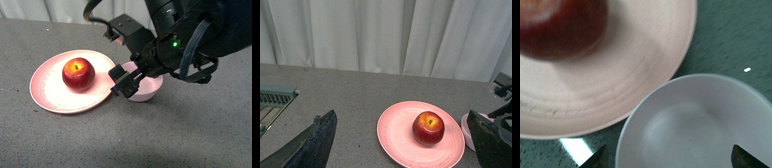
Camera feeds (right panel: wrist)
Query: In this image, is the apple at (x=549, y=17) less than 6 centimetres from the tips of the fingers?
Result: nope
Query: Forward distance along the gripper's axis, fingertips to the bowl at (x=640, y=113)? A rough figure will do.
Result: 4 centimetres
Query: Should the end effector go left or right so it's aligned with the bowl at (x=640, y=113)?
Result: left
